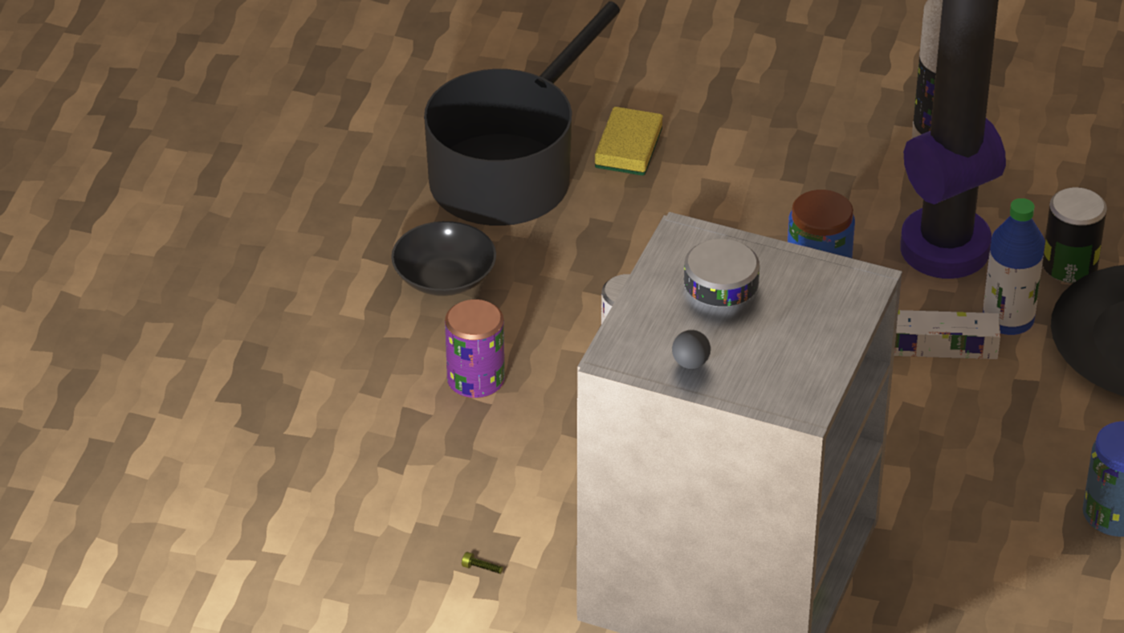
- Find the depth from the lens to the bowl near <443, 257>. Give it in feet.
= 13.9
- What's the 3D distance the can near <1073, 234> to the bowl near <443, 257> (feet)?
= 2.7
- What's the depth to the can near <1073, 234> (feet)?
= 13.6
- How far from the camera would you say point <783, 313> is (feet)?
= 11.7
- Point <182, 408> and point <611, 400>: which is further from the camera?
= point <182, 408>
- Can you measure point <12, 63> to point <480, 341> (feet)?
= 3.2
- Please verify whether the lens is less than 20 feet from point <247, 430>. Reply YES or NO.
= YES.
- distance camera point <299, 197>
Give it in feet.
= 14.3
